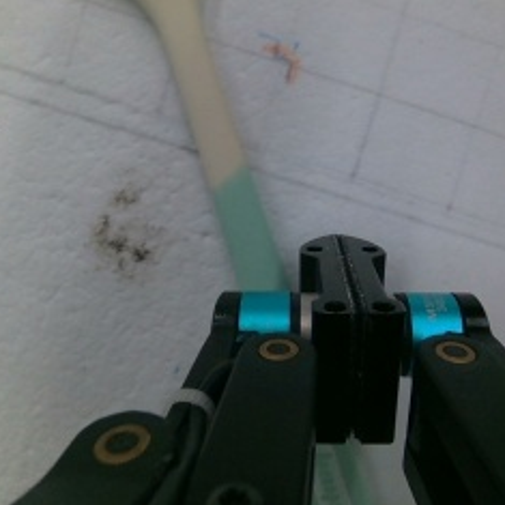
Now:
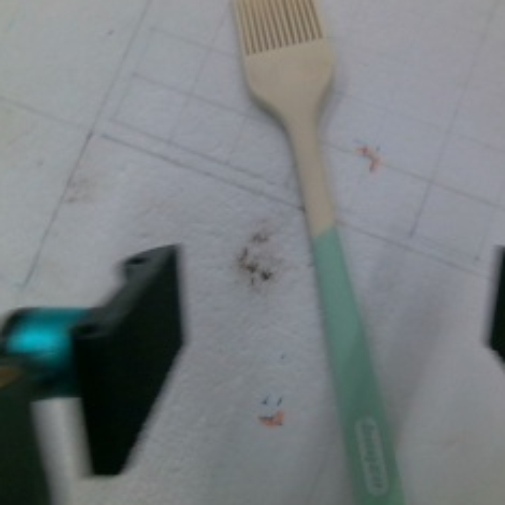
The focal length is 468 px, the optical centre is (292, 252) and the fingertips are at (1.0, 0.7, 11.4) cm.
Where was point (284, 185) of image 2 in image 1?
[156, 113]
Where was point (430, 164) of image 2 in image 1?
[377, 66]
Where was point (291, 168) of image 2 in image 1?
[165, 85]
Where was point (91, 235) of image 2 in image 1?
out of view
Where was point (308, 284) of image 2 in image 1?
[205, 263]
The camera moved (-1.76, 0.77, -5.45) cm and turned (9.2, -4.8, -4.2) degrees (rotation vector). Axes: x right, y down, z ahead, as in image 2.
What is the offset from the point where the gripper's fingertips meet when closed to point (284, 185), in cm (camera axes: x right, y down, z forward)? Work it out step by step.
In image 1: (156, 113)
Lens distortion: small
Corrected for the turn = (156, 113) rotated by (-9.2, 4.8, 4.2) degrees = (209, 186)
Disparity in x = 209 - 284 = -75 px
Pixels from centre = 209 - 292 = -83 px
Depth = (focal length * move right - pixels from centre * move ahead) / disparity = (468 * (-1.76) - (-83) * (-5.45)) / (-75) = (-823.68 - 452.35) / (-75) = -1276.03 / (-75) = 17.0 cm
Right of the camera = (x - centre x) * depth / focal length = (284 - 292) * 17.0 / 468 = -0.3 cm
Down from the camera = (y - centre y) * depth / focal length = (185 - 252) * 17.0 / 468 = -2.4 cm
From the fingertips = (right, down, depth) - fingertips = (-0.3, -2.4, 17.0) - (1.0, 0.7, 11.4) = (-1.3, -3.1, 5.6) cm
Is that point where the fingertips would close? no
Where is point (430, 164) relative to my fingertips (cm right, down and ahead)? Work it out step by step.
In image 1: (377, 66)
Lens distortion: small
Corrected for the turn = (377, 66) rotated by (-9.2, 4.8, 4.2) degrees = (424, 154)
Disparity in y = 154 - 164 = -10 px
Pixels from centre = 154 - 252 = -98 px
Depth = (focal length * move down - pixels from centre * move ahead) / disparity = (468 * 0.77 - (-98) * (-5.45)) / (-10) = (360.36 - 534.1) / (-10) = -173.74 / (-10) = 17.4 cm
Right of the camera = (x - centre x) * depth / focal length = (430 - 292) * 17.4 / 468 = 5.1 cm
Down from the camera = (y - centre y) * depth / focal length = (164 - 252) * 17.4 / 468 = -3.3 cm
From the fingertips = (right, down, depth) - fingertips = (5.1, -3.3, 17.4) - (1.0, 0.7, 11.4) = (4.1, -4.0, 6.0) cm
Is that point where the fingertips would close? no
